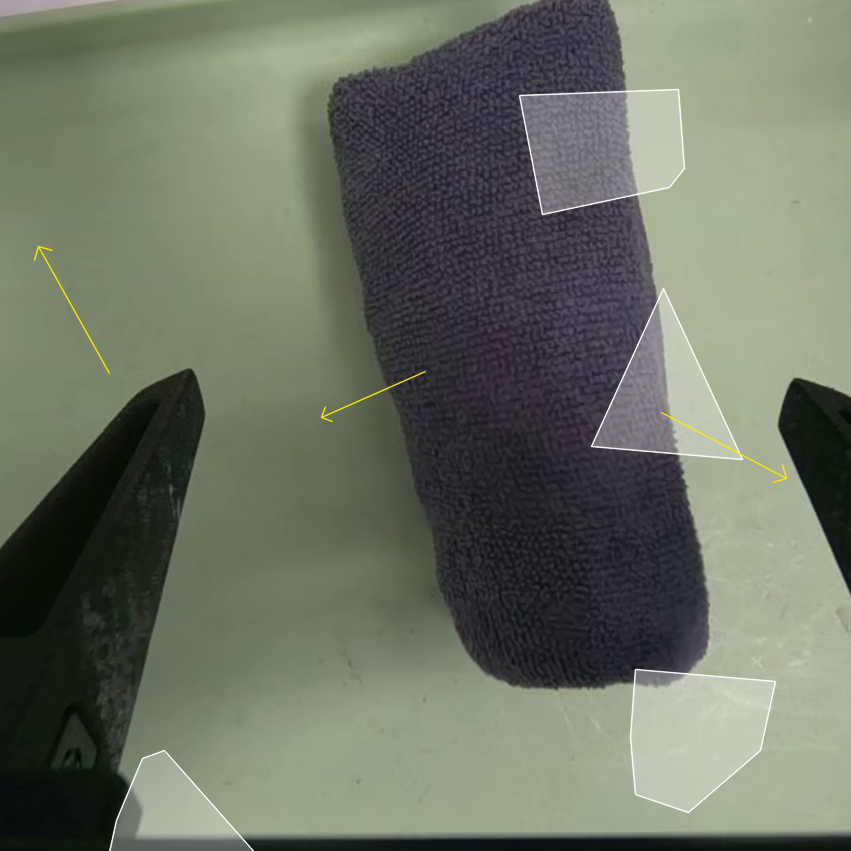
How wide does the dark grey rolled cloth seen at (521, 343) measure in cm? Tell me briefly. roughly 5cm
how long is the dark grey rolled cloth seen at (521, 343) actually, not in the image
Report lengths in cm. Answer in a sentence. That's around 12cm.
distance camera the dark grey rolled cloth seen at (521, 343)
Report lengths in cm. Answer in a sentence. It's roughly 13cm from the lens.
